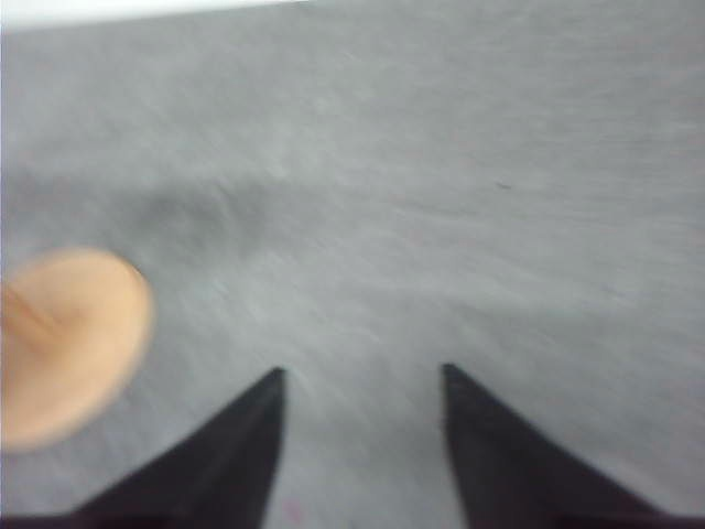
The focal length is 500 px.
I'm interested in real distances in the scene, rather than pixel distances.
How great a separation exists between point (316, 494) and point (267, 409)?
0.20m

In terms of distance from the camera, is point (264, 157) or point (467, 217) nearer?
point (467, 217)

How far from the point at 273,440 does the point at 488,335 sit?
0.23 meters

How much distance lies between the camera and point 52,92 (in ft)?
1.76

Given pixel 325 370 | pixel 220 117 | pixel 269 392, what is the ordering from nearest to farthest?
pixel 269 392 → pixel 325 370 → pixel 220 117

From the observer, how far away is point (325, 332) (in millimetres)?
332

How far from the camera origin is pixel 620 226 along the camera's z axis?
346 millimetres

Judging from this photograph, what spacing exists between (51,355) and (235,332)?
0.399ft

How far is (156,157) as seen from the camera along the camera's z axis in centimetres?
45.3

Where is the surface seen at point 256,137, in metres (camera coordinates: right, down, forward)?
(-0.096, -0.114, 0.450)

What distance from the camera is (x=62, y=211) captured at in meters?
0.43

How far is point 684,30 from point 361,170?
324 millimetres

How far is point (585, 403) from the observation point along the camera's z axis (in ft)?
0.93

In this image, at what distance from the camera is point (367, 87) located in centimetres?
46.7

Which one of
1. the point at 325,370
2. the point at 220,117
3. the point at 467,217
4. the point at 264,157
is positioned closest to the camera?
the point at 325,370

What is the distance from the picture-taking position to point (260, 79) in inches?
19.55

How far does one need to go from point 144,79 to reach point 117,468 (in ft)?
1.30

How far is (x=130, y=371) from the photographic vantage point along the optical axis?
33.5 cm

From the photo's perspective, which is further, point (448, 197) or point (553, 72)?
point (553, 72)

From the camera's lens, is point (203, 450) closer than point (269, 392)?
Yes

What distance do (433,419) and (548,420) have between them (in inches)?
2.52

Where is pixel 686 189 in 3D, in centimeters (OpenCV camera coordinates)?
(23.0, -5.2, 35.5)

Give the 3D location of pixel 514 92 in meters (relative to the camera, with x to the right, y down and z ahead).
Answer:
(0.133, -0.149, 0.436)
